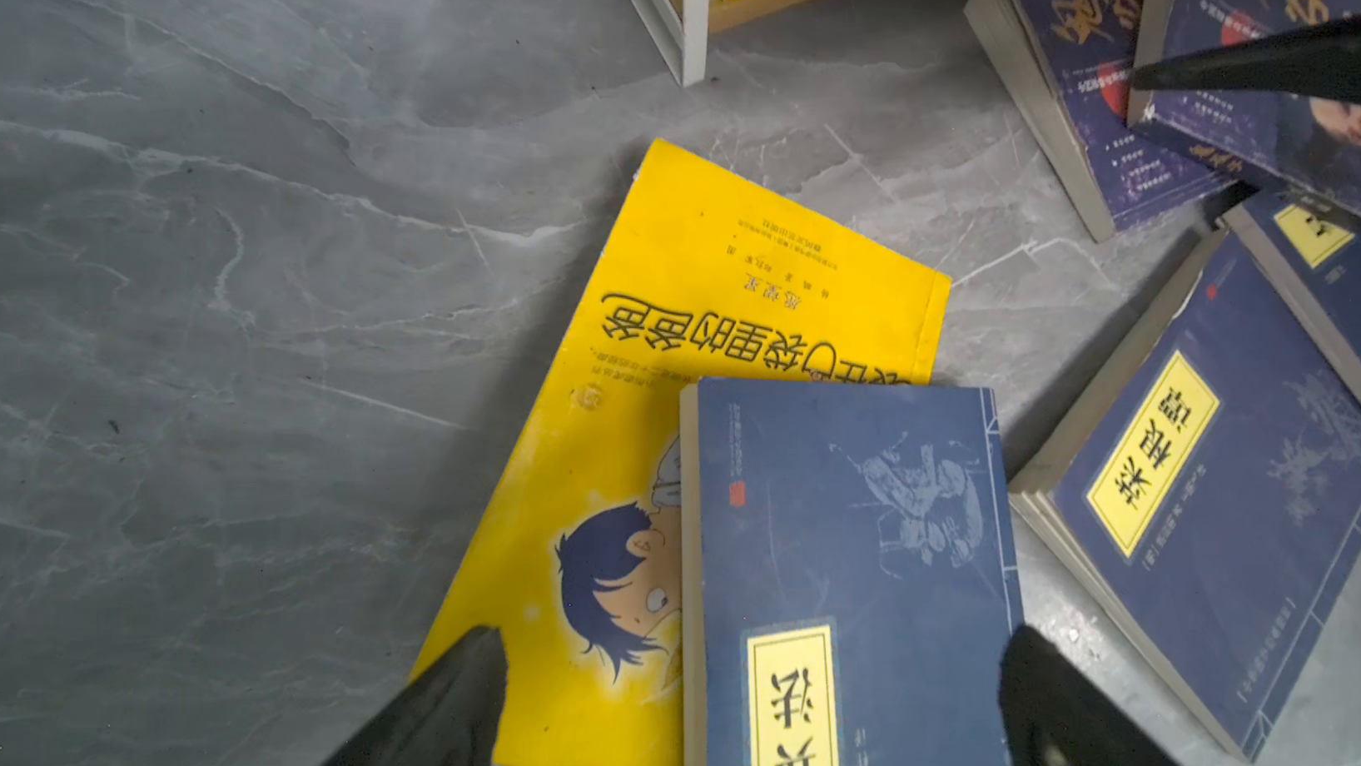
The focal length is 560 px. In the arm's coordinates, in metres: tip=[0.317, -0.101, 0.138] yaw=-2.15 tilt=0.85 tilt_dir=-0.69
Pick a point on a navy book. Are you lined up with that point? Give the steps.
Navy book: pixel (853, 569)
Where the gripper would land if it went straight down: (718, 625)
Offset right in the image: about 0.047 m
Offset up in the image: about 0.014 m
Image right, in the arm's axes = (cos(yaw), sin(yaw)) = (cos(-2.15), sin(-2.15)) = (-0.547, -0.837)
Image up, in the arm's axes = (-sin(yaw), cos(yaw)) = (0.837, -0.547)
Move = offset right * image right + offset up * image up = 0.047 * (-0.547, -0.837) + 0.014 * (0.837, -0.547) = (-0.014, -0.047) m
Target = tip + move = (0.317, -0.101) + (-0.014, -0.047) = (0.303, -0.148) m
Length of the move = sqrt((-0.014)^2 + (-0.047)^2) = 0.049 m
Lined up (within 0.02 m)? 0.049 >= 0.02, so no
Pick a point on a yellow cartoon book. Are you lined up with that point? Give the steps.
Yellow cartoon book: pixel (682, 286)
Where the gripper would land if it went straight down: (718, 625)
Offset right in the image: about -0.015 m
Offset up in the image: about 0.114 m
Image right, in the arm's axes = (cos(yaw), sin(yaw)) = (cos(-2.15), sin(-2.15)) = (-0.547, -0.837)
Image up, in the arm's axes = (-sin(yaw), cos(yaw)) = (0.837, -0.547)
Move = offset right * image right + offset up * image up = -0.015 * (-0.547, -0.837) + 0.114 * (0.837, -0.547) = (0.104, -0.050) m
Target = tip + move = (0.317, -0.101) + (0.104, -0.050) = (0.421, -0.151) m
Length of the move = sqrt(0.104^2 + (-0.050)^2) = 0.115 m
Lined up (within 0.02 m)? 0.115 >= 0.02, so no
